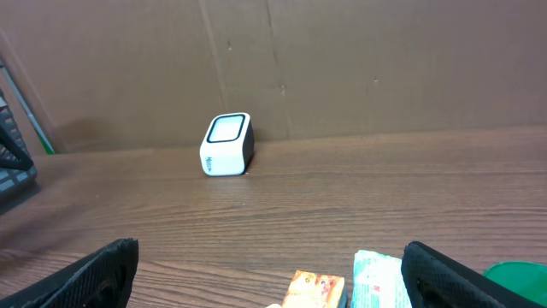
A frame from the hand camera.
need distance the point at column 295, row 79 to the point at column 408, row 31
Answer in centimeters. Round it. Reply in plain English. Somewhere around 23cm.
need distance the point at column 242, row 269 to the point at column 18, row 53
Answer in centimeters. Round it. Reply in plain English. Somewhere around 92cm.
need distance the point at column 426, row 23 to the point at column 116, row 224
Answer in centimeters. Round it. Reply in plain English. Somewhere around 64cm.
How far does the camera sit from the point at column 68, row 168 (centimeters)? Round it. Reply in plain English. 75cm, roughly.
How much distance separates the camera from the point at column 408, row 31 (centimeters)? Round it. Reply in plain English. 50cm from the camera.
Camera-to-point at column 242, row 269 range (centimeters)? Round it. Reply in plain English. The depth is 33cm.
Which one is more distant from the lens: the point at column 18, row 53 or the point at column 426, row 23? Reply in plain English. The point at column 18, row 53 is more distant.
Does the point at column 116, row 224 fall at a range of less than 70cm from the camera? yep
